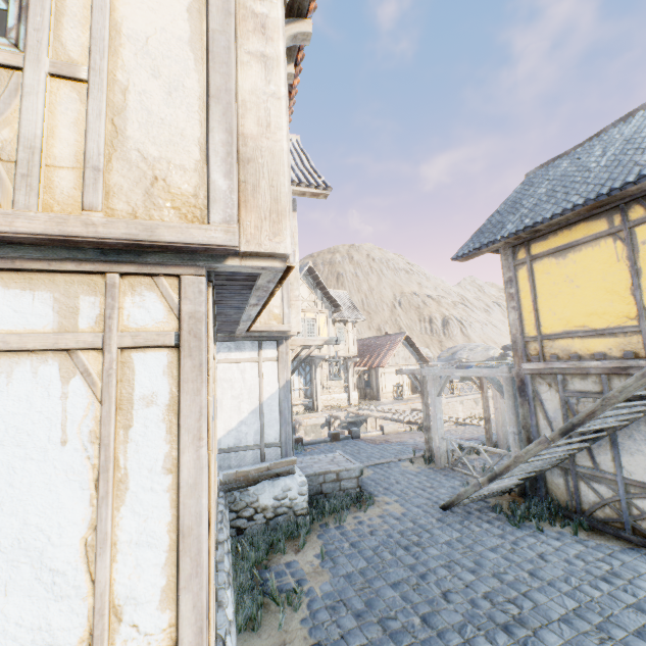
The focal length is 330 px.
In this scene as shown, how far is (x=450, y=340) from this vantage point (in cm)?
7291

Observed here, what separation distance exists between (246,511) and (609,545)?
21.0 feet

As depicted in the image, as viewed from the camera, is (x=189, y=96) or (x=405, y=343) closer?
(x=189, y=96)

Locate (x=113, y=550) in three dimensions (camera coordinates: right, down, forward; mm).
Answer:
(-1174, 1275, 1829)

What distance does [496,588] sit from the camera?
4633mm

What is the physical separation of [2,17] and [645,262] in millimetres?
8090

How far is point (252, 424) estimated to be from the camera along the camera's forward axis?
686 cm

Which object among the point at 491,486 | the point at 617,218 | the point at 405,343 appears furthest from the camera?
the point at 405,343

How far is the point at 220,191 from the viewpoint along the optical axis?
6.77 ft

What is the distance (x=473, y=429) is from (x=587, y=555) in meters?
10.4

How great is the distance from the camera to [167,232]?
192 cm

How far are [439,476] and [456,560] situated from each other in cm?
413

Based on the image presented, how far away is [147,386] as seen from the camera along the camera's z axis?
6.55ft

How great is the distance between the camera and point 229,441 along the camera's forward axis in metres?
6.67

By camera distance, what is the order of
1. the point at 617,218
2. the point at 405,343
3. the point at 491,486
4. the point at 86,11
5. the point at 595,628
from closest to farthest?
the point at 86,11, the point at 595,628, the point at 617,218, the point at 491,486, the point at 405,343

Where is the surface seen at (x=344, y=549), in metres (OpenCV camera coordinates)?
(0.38, 4.03, 5.81)

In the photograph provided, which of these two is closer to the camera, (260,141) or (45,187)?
(45,187)

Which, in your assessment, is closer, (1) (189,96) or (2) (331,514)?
(1) (189,96)

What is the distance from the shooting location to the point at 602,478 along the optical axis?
597cm

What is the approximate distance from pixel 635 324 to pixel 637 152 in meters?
3.06

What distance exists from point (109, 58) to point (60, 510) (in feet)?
8.73

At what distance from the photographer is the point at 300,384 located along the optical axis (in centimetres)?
2307

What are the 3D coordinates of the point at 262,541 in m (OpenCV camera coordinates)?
(-1.10, 3.98, 5.95)
